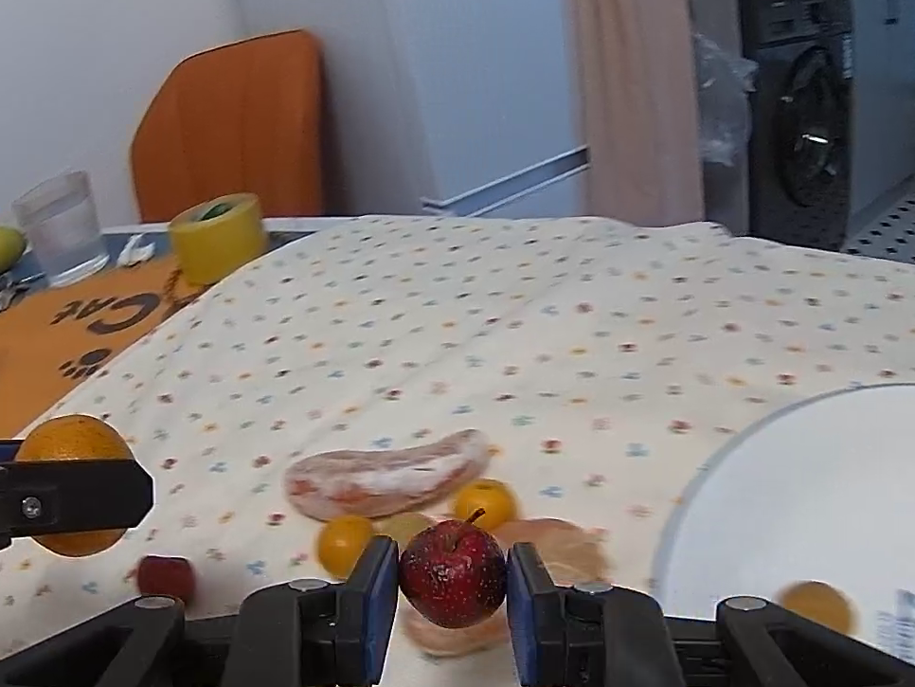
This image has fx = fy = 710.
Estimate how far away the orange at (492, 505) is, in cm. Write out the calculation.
True size ≈ 2.3 cm
Edge pixels: (459, 492), (517, 515)
Size in the image = √((517 - 459)² + (515 - 492)²) = 62 px
Distance = focal length × true size / size in the image = 710 × 2.3 / 62 = 26.3 cm
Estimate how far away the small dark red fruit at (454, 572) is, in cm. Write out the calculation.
True size ≈ 1.9 cm
Edge pixels: (412, 603), (495, 544)
Size in the image = √((495 - 412)² + (603 - 544)²) = 102 px
Distance = focal length × true size / size in the image = 710 × 1.9 / 102 = 13.2 cm
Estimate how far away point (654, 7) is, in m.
1.053
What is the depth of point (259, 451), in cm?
33.7
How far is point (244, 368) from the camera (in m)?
0.412
